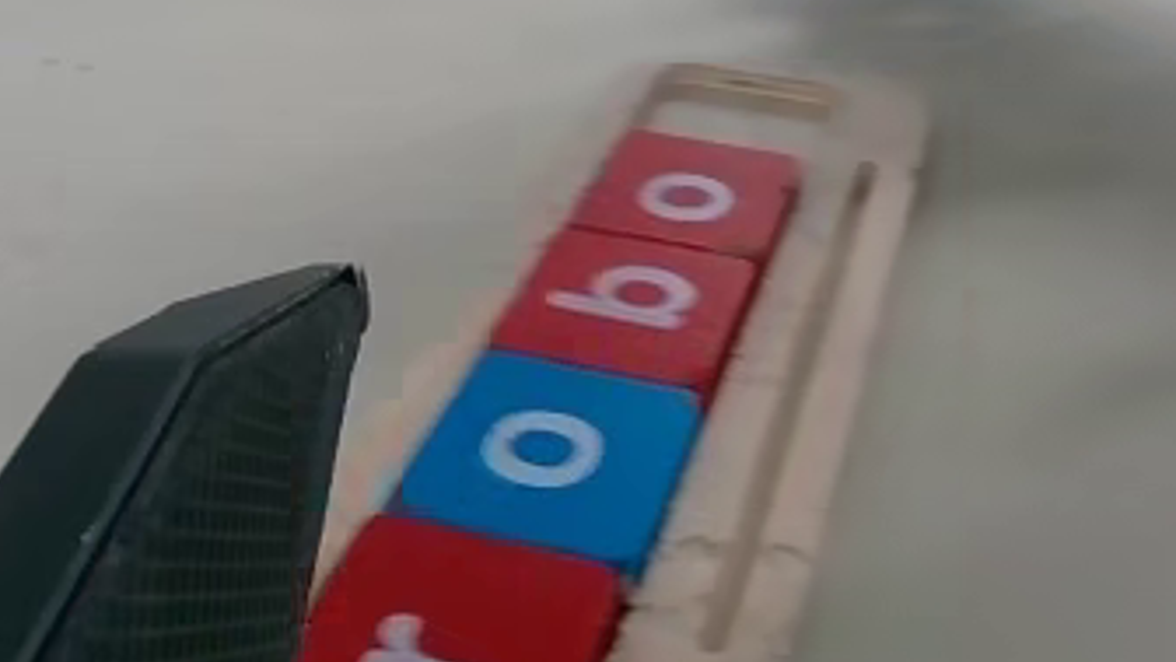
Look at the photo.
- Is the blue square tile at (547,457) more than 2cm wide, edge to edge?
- Yes.
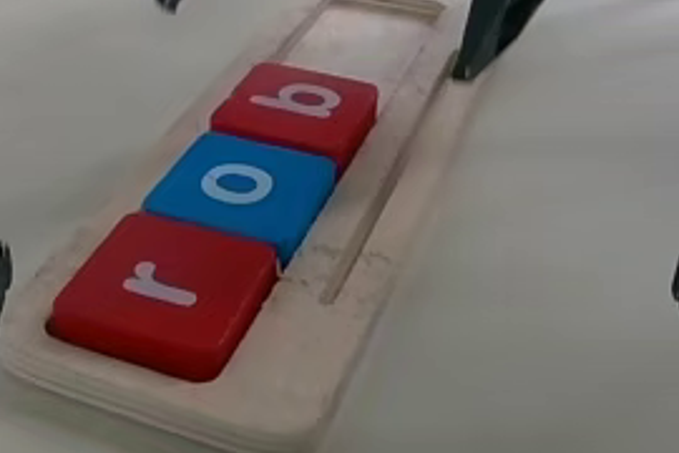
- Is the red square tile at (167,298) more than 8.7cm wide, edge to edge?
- No.
